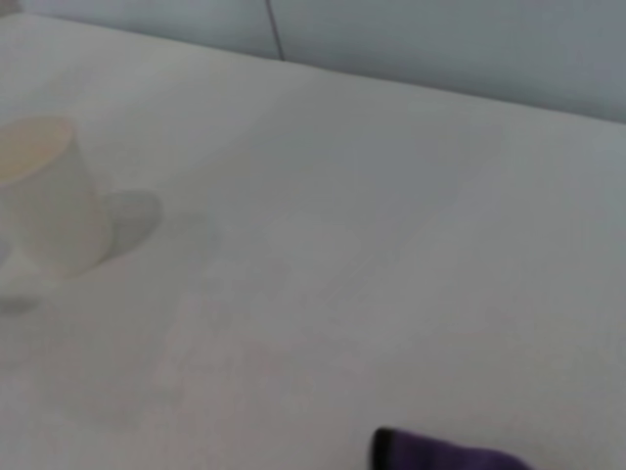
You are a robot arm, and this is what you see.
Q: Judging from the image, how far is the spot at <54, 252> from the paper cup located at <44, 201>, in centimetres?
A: 4.0 centimetres
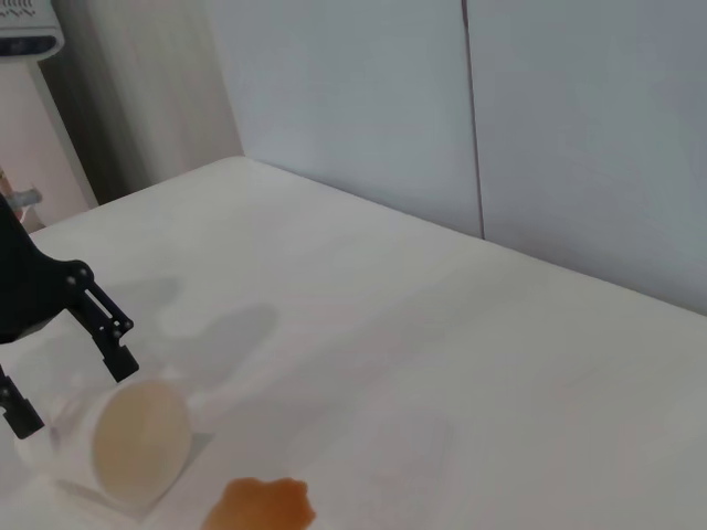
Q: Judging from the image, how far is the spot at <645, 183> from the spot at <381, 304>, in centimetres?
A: 21.0 centimetres
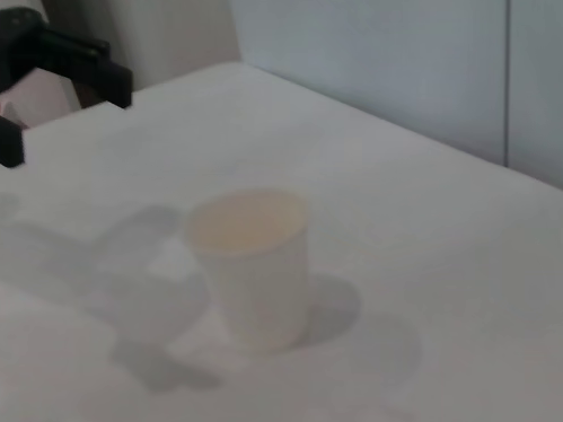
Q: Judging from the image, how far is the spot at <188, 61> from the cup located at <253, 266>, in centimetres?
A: 113.9 centimetres
